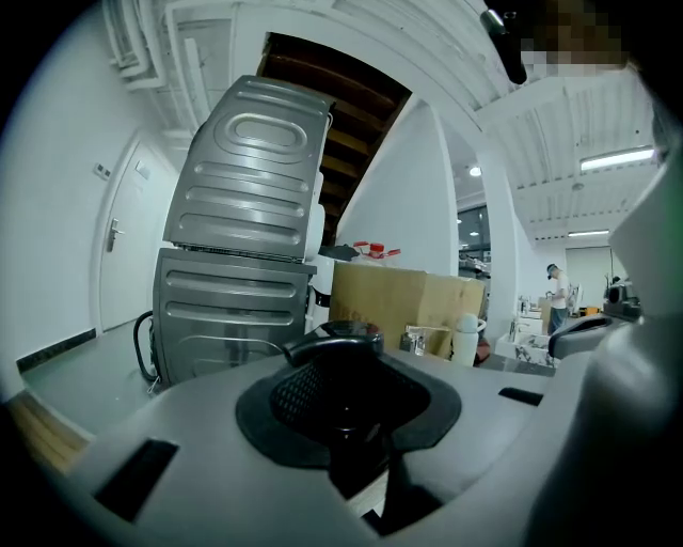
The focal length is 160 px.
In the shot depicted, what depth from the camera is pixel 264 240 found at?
0.483 meters

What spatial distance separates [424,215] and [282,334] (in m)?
1.149

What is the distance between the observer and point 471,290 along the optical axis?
539 millimetres

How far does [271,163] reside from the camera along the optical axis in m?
0.482

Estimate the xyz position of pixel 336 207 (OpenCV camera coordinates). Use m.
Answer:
(-0.082, -0.833, 2.085)

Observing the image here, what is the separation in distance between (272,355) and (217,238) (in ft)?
1.377

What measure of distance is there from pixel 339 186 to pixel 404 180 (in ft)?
2.875

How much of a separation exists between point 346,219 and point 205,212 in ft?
6.705

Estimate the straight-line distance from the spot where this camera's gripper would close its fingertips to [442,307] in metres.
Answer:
0.459

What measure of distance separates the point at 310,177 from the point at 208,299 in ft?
1.778

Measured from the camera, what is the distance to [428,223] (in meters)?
1.022

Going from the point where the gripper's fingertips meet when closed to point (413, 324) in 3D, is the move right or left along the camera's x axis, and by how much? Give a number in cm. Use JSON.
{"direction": "right", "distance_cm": 18.9}

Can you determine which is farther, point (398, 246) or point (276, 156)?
point (398, 246)

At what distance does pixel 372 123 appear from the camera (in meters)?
1.233

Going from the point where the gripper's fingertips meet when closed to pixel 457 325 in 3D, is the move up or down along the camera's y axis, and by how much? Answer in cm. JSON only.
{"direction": "down", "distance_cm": 12.2}

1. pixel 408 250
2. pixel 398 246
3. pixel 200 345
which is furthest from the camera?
pixel 398 246

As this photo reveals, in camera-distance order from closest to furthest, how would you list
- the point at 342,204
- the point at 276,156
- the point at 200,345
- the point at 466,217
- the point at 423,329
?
1. the point at 423,329
2. the point at 200,345
3. the point at 276,156
4. the point at 342,204
5. the point at 466,217

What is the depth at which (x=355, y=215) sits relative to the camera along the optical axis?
2.047 metres

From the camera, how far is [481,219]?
5.149 metres

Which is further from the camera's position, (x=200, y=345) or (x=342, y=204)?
(x=342, y=204)

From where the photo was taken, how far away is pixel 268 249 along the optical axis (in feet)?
1.600

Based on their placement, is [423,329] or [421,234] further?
[421,234]

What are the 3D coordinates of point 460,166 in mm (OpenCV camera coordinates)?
(3419, -3008, 3572)

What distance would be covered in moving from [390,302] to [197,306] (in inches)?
23.52

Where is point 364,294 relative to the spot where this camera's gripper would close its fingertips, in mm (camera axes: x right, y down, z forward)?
(74, 40, 487)

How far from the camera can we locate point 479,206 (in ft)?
16.988

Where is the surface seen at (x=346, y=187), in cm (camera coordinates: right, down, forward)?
(4.4, -103.0, 188.9)
